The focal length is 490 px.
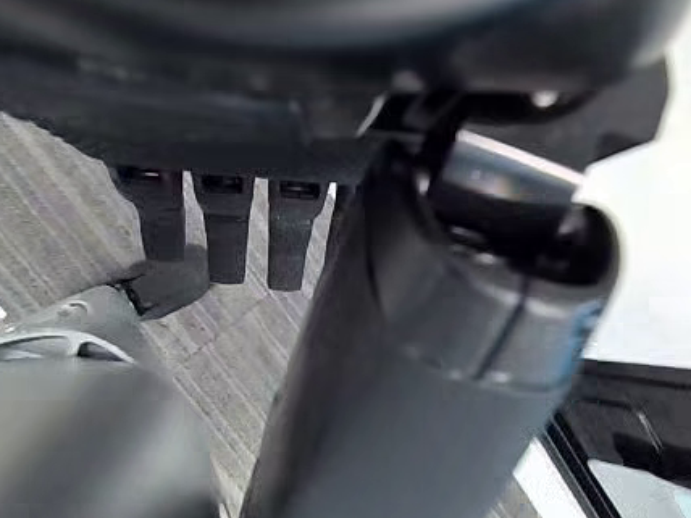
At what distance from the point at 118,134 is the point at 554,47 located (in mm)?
51

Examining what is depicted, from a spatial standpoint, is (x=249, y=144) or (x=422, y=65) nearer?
(x=422, y=65)

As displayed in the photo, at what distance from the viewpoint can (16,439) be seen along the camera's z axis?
8.0cm

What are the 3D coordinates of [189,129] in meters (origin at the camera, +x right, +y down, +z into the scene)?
(-0.020, -0.016, 0.061)

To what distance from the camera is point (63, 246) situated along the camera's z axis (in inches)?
22.08

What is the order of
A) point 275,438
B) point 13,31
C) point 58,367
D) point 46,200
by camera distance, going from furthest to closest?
1. point 46,200
2. point 58,367
3. point 275,438
4. point 13,31

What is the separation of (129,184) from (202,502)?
0.081 metres

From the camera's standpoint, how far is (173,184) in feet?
0.437

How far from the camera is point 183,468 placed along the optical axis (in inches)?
4.12

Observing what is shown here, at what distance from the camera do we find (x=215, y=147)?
73 millimetres

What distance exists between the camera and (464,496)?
6.0 centimetres

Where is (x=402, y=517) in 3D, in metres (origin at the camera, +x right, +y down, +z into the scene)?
(0.007, 0.034, 0.063)

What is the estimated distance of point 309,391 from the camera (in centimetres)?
6.1

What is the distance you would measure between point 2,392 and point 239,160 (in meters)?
0.064

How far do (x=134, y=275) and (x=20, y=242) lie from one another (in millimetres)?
129

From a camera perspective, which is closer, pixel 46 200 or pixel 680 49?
pixel 680 49

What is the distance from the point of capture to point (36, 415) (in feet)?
0.286

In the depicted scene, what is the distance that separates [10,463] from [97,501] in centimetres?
1.5

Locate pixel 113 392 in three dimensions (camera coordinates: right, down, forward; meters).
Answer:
(-0.056, 0.032, 0.113)

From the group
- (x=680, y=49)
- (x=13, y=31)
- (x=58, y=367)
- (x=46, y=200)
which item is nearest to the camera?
(x=13, y=31)

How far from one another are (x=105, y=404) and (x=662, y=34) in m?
0.113

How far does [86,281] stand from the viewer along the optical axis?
57.0 cm
